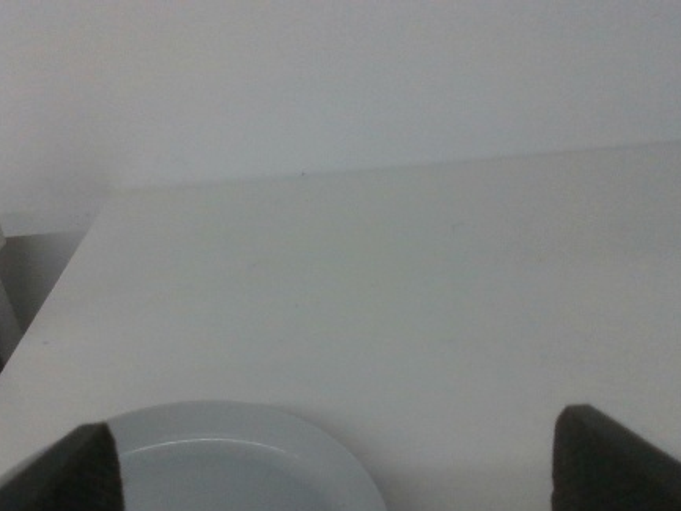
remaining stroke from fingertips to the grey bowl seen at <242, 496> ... 15.8 cm
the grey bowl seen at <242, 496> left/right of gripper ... Left
